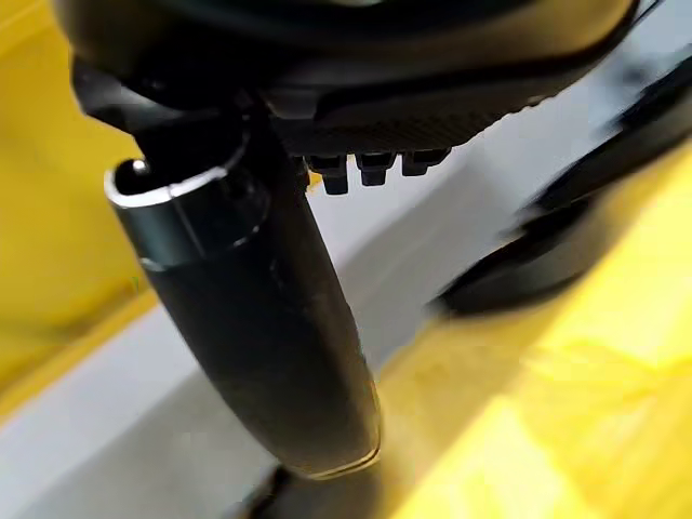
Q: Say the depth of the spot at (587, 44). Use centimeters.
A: About 4.9 cm
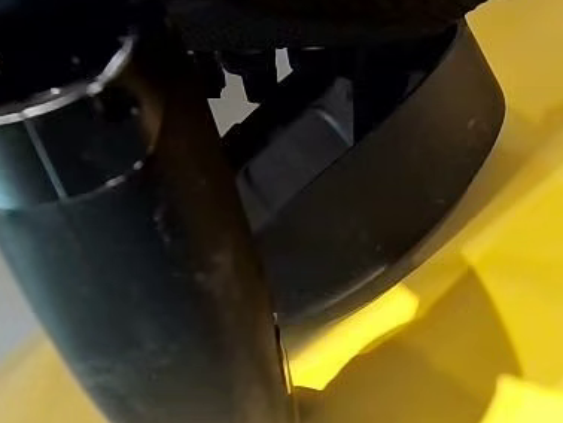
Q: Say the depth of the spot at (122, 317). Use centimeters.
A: About 6.5 cm
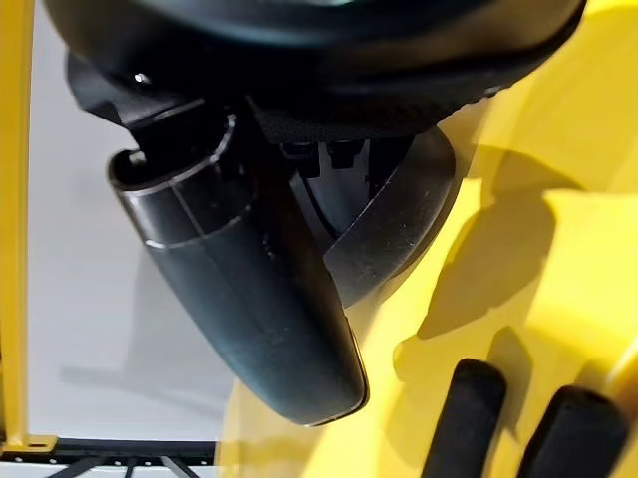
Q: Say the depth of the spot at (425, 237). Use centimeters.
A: About 13.4 cm
